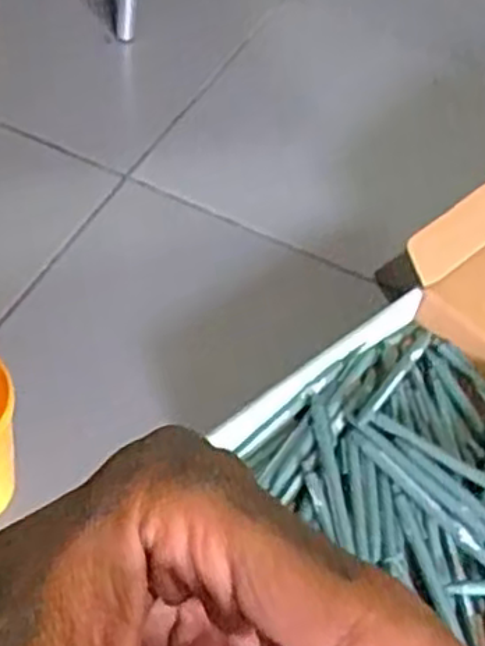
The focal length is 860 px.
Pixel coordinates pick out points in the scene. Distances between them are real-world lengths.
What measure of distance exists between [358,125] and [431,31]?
7.37 inches

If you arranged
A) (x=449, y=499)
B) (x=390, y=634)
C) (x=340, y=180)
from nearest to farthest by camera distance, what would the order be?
(x=390, y=634) < (x=449, y=499) < (x=340, y=180)

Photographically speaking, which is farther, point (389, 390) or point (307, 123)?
point (307, 123)

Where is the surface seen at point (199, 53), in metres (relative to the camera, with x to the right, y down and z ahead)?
(-0.049, -0.309, 0.969)

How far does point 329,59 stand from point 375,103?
8.2cm

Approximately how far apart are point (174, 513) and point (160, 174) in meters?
0.72

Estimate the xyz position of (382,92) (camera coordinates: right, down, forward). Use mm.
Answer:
(162, -267, 986)

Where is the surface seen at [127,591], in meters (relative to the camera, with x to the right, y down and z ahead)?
(-0.020, 0.046, 0.148)

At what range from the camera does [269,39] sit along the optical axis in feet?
3.29

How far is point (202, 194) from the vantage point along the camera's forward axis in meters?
0.85

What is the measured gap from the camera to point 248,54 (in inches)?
38.77

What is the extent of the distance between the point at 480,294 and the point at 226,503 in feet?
2.00

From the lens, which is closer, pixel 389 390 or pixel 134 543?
pixel 134 543

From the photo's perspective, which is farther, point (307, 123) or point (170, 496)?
point (307, 123)

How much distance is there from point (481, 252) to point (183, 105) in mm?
371

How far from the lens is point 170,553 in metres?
0.15

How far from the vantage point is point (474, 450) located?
2.182 ft

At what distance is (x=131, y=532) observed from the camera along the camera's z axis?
150 mm

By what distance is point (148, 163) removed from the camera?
0.85 metres

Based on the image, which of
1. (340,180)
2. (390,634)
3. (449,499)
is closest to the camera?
(390,634)

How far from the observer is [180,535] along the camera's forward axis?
0.15 m

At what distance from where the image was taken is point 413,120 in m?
0.97

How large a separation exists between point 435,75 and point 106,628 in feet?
3.15
